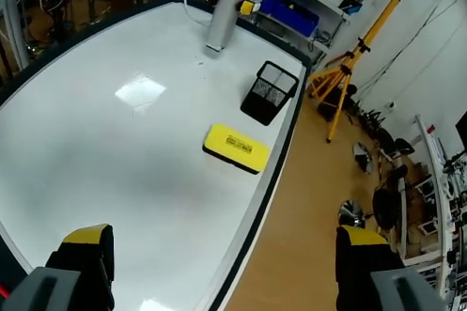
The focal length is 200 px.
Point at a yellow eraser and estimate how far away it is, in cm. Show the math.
Location: (225, 143)
Edges: (208, 135), (266, 162)
Size in pixels = √((266 − 208)² + (162 − 135)²) = 64 px
Actual size ≈ 10.8 cm
Depth = focal length × actual size / size in pixels = 200 × 10.8 / 64 = 33.8 cm
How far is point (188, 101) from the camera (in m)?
0.38
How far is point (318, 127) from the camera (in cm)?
174.5
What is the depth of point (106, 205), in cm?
24.0
